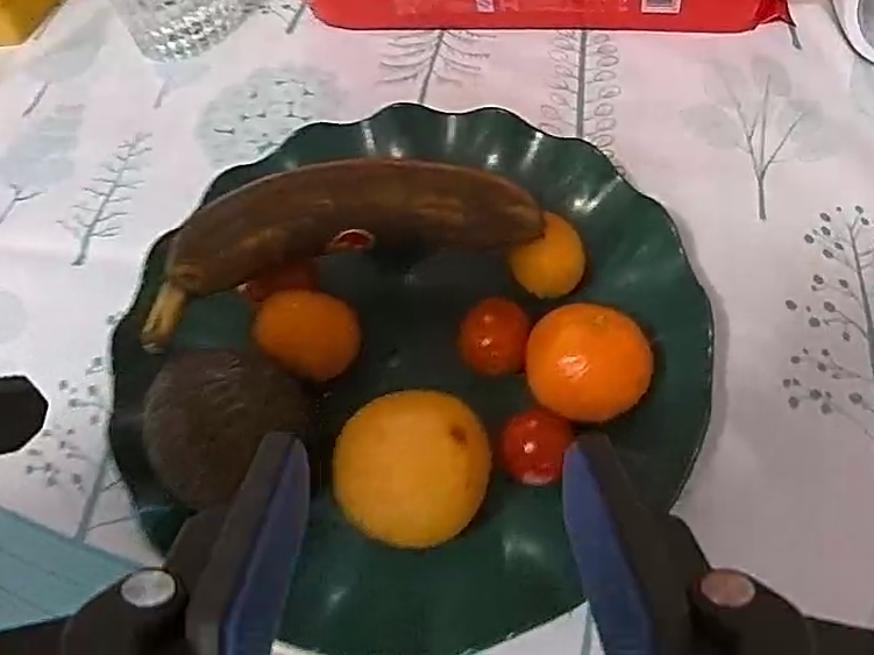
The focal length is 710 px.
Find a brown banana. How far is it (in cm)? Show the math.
Pixel: (279, 219)
Edges: (165, 276), (502, 177)
Apparent size = √((502 - 165)² + (276 - 177)²) = 351 px
Physical size ≈ 13.3 cm
Distance from the camera = focal length × physical size / apparent size = 710 × 13.3 / 351 = 26.9 cm
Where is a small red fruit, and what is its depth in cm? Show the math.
Pixel: (532, 445)
Edges: (519, 482), (547, 410)
Apparent size = √((547 - 519)² + (482 - 410)²) = 77 px
Physical size ≈ 2.7 cm
Distance from the camera = focal length × physical size / apparent size = 710 × 2.7 / 77 = 24.9 cm
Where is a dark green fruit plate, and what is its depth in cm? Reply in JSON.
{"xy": [363, 597], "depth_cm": 22.8}
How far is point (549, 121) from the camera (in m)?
0.356
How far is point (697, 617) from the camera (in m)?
0.073
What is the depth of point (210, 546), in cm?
8.9
